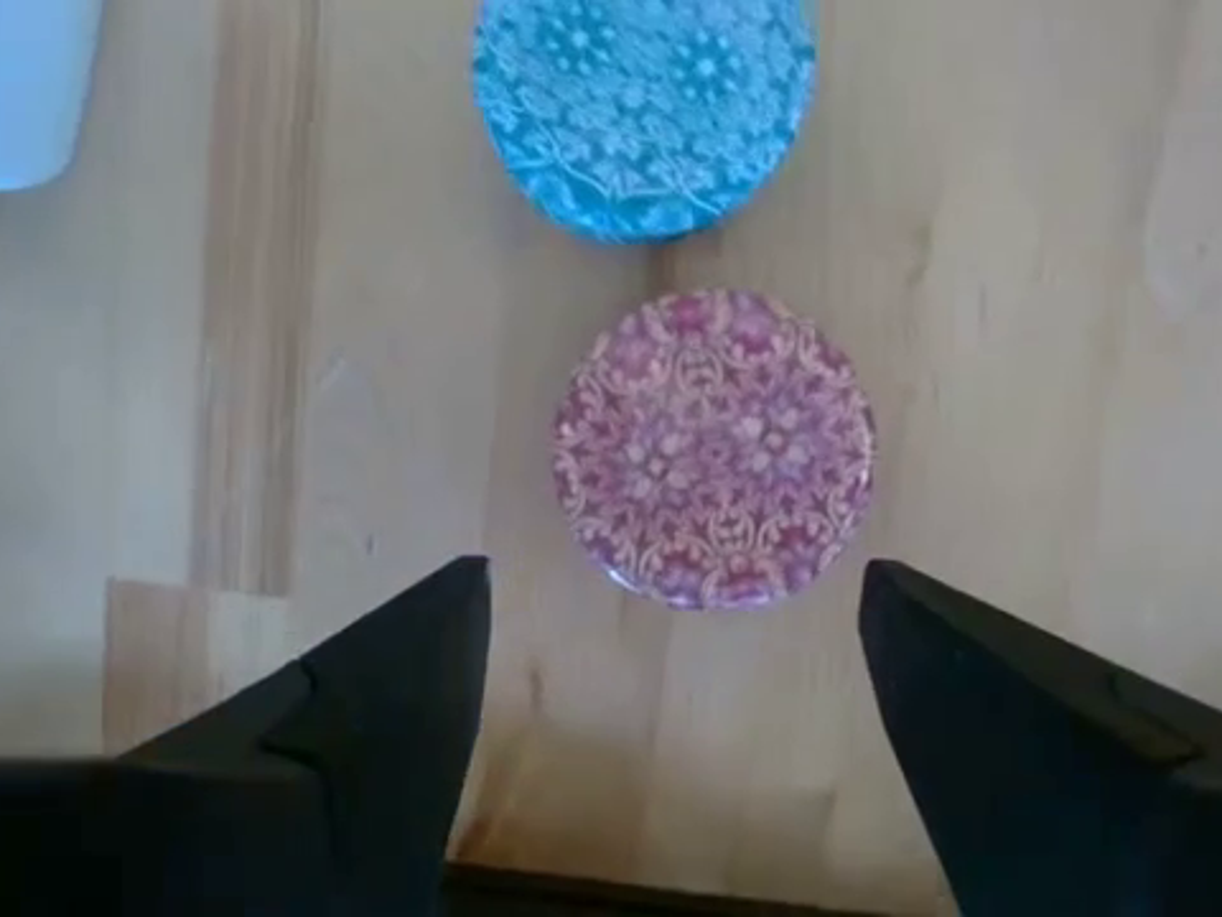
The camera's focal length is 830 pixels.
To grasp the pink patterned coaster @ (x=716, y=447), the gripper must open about 5.8 centimeters.
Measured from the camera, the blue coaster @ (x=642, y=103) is 14.3 centimeters away.
